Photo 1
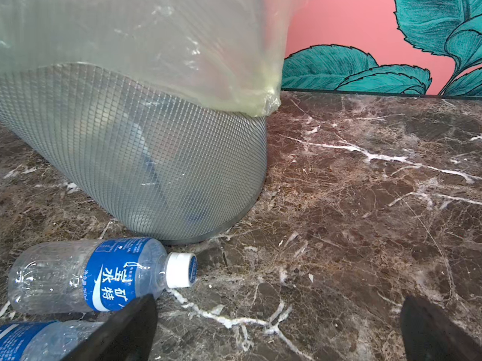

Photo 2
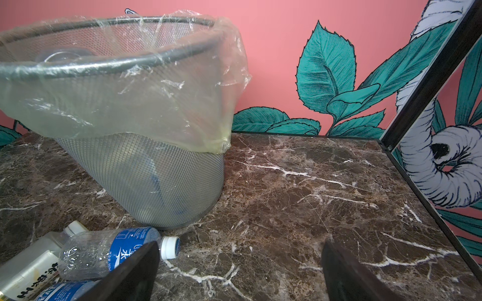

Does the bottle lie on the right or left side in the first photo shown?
Left
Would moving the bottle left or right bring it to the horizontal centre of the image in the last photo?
Right
